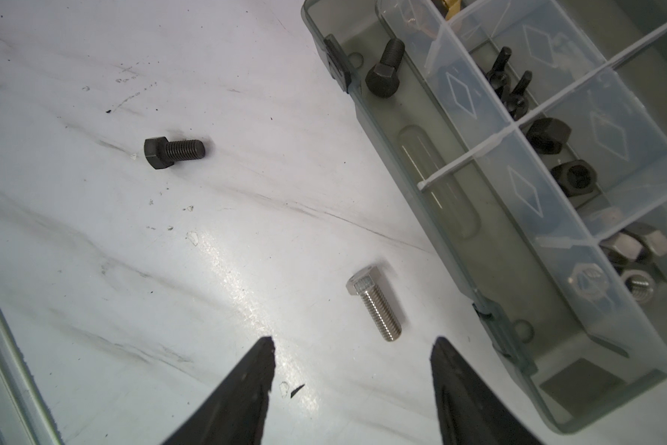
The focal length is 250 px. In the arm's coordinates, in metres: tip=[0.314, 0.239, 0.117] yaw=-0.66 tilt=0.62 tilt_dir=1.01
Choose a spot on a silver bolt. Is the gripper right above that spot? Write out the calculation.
Silver bolt: at (375, 308)
Going straight down, the gripper lands at: (363, 305)
Offset right in the image ~ 0.009 m
Offset up in the image ~ 0.001 m
Image right, in the arm's axes = (cos(yaw), sin(yaw)) = (cos(-0.66), sin(-0.66)) = (0.790, -0.613)
Image up, in the arm's axes = (-sin(yaw), cos(yaw)) = (0.613, 0.790)
Move = offset right * image right + offset up * image up = 0.009 * (0.790, -0.613) + 0.001 * (0.613, 0.790) = (0.008, -0.005) m
Goal = tip + move = (0.314, 0.239) + (0.008, -0.005) = (0.322, 0.234) m
Distance to move = sqrt(0.008**2 + (-0.005)**2) = 0.009 m
Lined up (within 0.02 m)? 0.009 < 0.02, so yes
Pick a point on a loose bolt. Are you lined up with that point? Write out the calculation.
Loose bolt: at (172, 150)
Going straight down, the gripper lands at: (363, 305)
Offset right in the image ~ -0.157 m
Offset up in the image ~ 0.115 m
Image right, in the arm's axes = (cos(yaw), sin(yaw)) = (cos(-0.66), sin(-0.66)) = (0.790, -0.613)
Image up, in the arm's axes = (-sin(yaw), cos(yaw)) = (0.613, 0.790)
Move = offset right * image right + offset up * image up = -0.157 * (0.790, -0.613) + 0.115 * (0.613, 0.790) = (-0.054, 0.187) m
Goal = tip + move = (0.314, 0.239) + (-0.054, 0.187) = (0.260, 0.426) m
Distance to move = sqrt((-0.054)**2 + 0.187**2) = 0.195 m
Lined up (within 0.02 m)? 0.195 >= 0.02, so no
